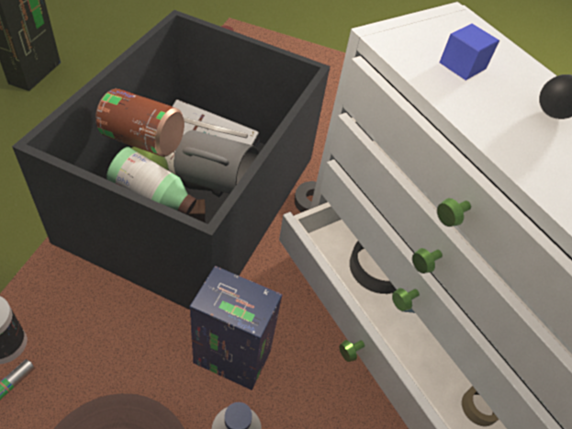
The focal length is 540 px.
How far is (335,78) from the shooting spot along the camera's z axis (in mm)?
1241

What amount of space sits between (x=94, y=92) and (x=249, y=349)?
450 millimetres

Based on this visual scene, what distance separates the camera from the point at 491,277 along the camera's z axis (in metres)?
0.530

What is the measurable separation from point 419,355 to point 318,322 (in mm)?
180

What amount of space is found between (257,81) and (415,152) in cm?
48.5

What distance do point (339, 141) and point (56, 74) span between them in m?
1.844

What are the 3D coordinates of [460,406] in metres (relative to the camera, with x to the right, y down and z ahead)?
(0.220, 0.242, 0.678)

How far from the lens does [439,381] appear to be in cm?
69.5

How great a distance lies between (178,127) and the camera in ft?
2.619

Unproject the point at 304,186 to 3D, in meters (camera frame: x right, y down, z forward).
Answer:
(0.034, -0.053, 0.995)

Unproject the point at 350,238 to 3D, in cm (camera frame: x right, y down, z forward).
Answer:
(9.9, 3.7, 82.6)

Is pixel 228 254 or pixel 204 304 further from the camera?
pixel 228 254

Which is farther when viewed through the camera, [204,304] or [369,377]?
[369,377]

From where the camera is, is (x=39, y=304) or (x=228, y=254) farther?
(x=39, y=304)

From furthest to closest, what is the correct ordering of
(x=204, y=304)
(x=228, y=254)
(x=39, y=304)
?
(x=39, y=304)
(x=228, y=254)
(x=204, y=304)

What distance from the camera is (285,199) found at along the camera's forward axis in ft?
3.230

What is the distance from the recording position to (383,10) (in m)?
2.748

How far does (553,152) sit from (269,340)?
0.421 m

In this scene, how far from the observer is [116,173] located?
0.760 metres

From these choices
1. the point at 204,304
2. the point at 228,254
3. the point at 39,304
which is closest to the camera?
the point at 204,304

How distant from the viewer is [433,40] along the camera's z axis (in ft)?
1.977

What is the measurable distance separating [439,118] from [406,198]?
0.345 feet

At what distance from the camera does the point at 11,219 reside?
5.593 ft
